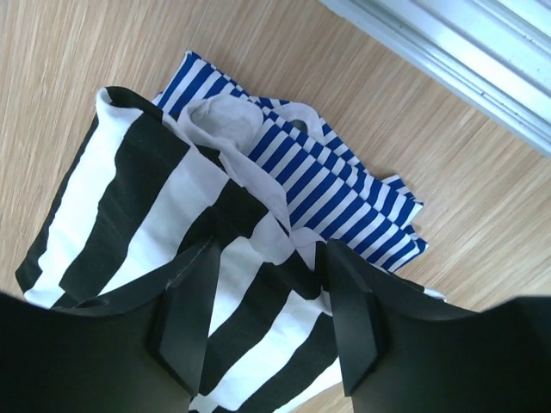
In the gripper's forward direction, the gap from the tips to the striped cloth at (336,200) measures 0.04 m.
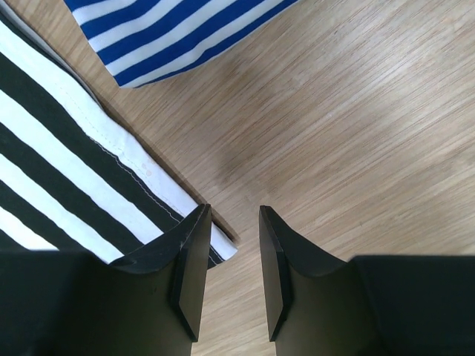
In the gripper's forward direction, the gap from the tips to the striped cloth at (147,41) measures 0.03 m.
